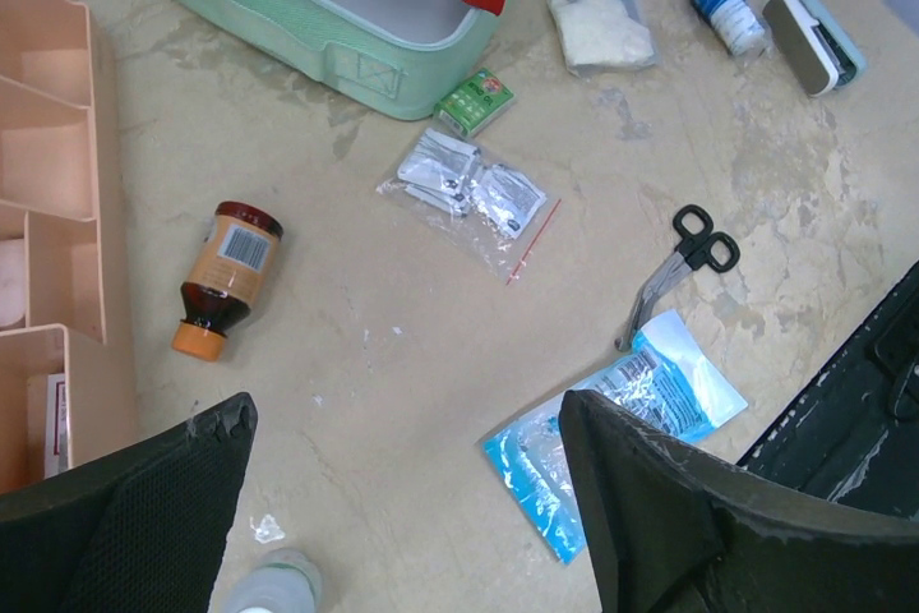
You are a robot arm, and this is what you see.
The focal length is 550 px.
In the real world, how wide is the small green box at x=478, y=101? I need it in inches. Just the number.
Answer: 1.5
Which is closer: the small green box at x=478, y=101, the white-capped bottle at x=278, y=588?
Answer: white-capped bottle
